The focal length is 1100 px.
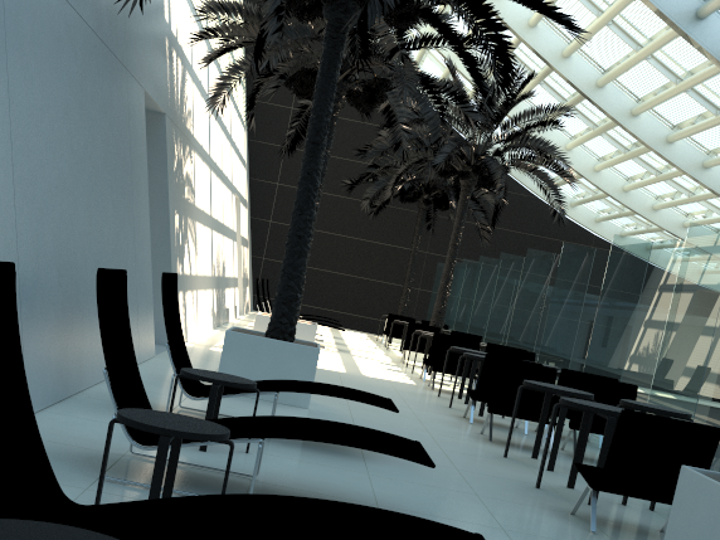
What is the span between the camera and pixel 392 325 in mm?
27625

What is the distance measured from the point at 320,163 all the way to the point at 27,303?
493 centimetres

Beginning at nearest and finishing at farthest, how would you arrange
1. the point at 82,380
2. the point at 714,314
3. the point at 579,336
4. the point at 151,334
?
1. the point at 82,380
2. the point at 714,314
3. the point at 151,334
4. the point at 579,336

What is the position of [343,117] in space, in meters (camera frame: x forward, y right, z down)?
(36.67, -0.57, -4.89)

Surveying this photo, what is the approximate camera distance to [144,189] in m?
13.4

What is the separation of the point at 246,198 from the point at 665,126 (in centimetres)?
1439

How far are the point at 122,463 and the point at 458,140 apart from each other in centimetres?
1831

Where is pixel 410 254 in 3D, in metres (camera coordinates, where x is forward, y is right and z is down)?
(33.59, 1.53, -0.42)

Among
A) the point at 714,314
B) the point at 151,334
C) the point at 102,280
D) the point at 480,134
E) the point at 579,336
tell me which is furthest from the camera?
the point at 480,134

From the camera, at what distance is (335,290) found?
36.6 m

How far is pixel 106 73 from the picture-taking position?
11195 mm

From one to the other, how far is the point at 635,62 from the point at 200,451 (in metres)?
16.2

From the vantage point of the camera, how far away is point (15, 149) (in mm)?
7580

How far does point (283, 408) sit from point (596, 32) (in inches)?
524

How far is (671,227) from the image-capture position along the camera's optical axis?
30390 mm

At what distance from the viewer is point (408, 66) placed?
1633 centimetres

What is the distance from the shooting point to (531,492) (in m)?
8.68

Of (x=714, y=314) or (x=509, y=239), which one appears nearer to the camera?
(x=714, y=314)

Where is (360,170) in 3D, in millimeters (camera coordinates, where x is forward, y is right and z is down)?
(36673, 4, -3197)

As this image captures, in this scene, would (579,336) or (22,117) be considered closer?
(22,117)

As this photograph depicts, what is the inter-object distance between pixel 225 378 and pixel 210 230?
571 inches

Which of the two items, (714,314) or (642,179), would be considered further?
(642,179)

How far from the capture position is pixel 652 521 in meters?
8.44
